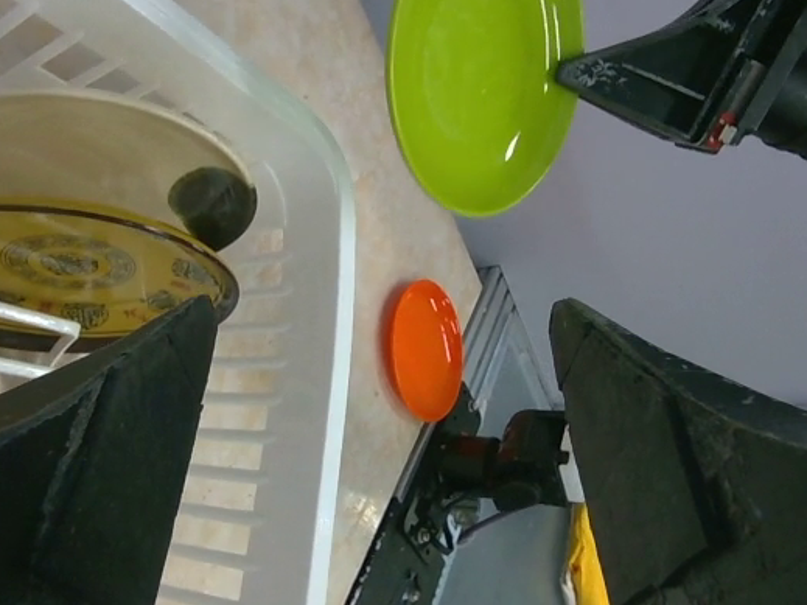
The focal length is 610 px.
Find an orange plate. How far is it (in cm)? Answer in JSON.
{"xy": [425, 332], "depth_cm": 67.5}
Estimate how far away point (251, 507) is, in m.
0.319
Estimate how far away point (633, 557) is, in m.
0.101
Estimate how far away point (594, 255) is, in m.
0.807
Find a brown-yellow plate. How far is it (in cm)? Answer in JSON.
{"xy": [100, 266], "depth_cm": 27.5}
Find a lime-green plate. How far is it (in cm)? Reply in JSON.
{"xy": [487, 16], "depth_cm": 30.5}
